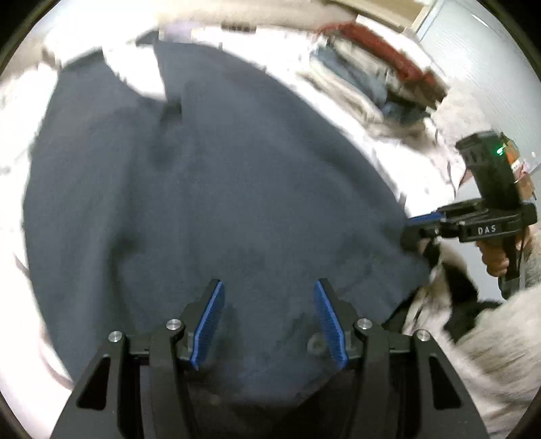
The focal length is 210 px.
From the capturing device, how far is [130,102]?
0.785 feet

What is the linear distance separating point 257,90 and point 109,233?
11.94 inches

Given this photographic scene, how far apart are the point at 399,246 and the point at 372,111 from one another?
261mm

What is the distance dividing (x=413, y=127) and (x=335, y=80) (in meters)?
0.198

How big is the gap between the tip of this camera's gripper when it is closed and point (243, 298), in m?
0.043

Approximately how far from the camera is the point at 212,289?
10.2 centimetres

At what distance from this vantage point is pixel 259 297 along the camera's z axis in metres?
0.163

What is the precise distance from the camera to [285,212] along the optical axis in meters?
0.203

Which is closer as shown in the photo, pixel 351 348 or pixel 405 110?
pixel 351 348

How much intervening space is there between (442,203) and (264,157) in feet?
1.236

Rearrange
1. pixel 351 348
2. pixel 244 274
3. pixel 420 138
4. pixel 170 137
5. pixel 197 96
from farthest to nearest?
1. pixel 420 138
2. pixel 197 96
3. pixel 170 137
4. pixel 244 274
5. pixel 351 348

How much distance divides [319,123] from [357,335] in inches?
10.68

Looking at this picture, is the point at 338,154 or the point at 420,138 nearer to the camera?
the point at 338,154

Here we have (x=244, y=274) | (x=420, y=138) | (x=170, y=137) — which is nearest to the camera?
(x=244, y=274)

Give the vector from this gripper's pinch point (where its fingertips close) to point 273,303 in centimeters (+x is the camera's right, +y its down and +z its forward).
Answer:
(0.5, 2.7, 3.2)

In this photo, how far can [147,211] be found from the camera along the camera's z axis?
0.172m

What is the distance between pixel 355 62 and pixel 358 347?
0.469 m

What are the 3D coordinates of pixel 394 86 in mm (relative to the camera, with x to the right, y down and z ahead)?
(236, -265, 263)

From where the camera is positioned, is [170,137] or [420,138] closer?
[170,137]

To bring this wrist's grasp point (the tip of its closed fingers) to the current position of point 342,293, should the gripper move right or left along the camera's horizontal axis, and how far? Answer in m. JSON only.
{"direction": "right", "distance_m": 0.068}

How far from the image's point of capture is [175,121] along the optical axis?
0.236 metres

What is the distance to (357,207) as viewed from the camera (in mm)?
217

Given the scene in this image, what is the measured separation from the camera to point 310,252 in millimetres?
189

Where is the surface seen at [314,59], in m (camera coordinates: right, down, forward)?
(0.109, -0.399, 0.359)

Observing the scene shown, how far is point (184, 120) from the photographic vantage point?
239 millimetres

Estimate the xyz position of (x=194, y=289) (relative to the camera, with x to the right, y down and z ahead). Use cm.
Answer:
(-5.9, 4.9, 15.5)

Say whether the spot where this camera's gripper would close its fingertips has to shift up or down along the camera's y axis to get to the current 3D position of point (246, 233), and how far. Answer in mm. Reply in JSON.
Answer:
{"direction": "up", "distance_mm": 30}
